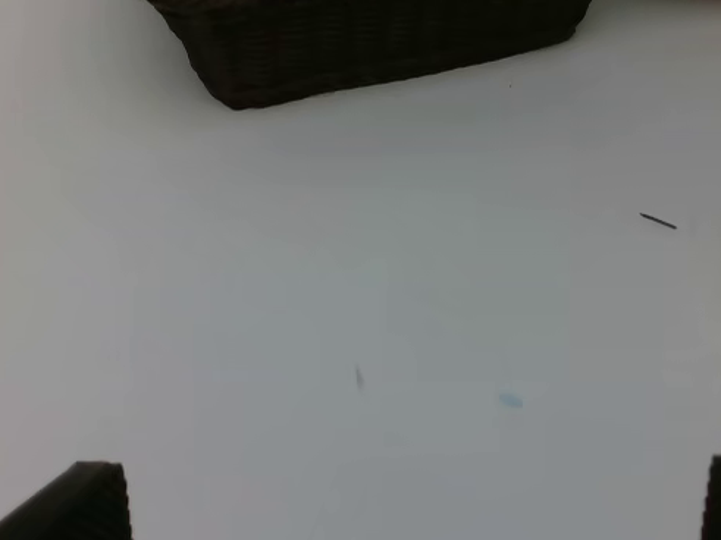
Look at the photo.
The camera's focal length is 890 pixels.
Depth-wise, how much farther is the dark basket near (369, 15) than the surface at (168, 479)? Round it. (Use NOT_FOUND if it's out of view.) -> 0.09 m
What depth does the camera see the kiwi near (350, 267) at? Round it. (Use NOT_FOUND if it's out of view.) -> NOT_FOUND
